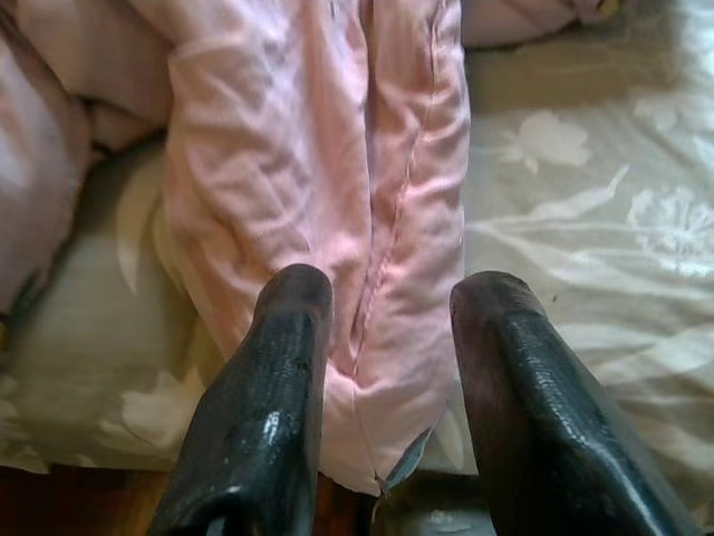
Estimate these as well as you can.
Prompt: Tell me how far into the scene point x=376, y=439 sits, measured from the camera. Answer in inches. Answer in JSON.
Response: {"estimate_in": 7.8}

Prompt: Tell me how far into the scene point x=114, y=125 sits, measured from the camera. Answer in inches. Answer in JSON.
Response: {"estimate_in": 8.6}

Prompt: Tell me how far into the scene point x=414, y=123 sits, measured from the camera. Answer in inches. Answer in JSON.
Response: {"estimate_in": 8.4}

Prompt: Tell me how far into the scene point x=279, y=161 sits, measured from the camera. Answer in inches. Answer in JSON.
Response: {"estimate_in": 7.6}

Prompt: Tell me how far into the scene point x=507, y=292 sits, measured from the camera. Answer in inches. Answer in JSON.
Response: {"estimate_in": 3.4}

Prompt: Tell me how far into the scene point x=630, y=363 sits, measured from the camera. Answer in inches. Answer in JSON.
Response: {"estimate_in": 8.9}

